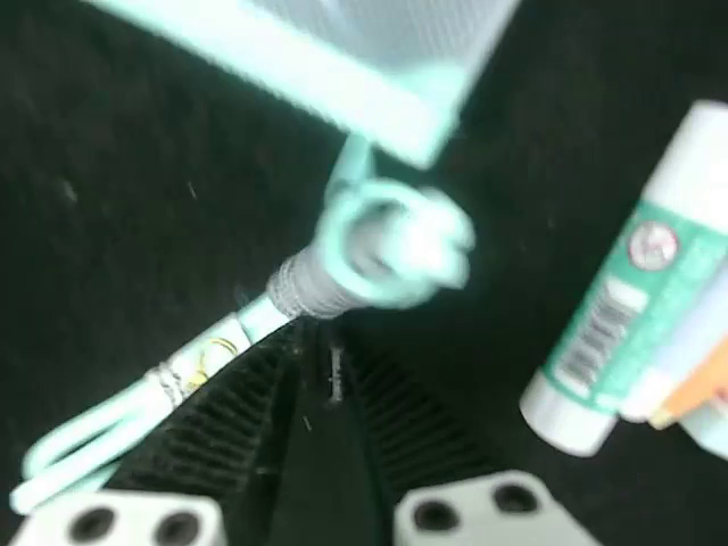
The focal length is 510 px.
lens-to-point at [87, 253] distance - 13.6 cm.
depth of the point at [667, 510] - 16.0 cm.
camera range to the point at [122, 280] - 13.9 cm.
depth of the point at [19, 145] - 12.7 cm.
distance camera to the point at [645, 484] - 15.6 cm.
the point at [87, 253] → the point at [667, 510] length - 18.6 cm.
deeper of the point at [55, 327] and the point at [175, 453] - The point at [55, 327].
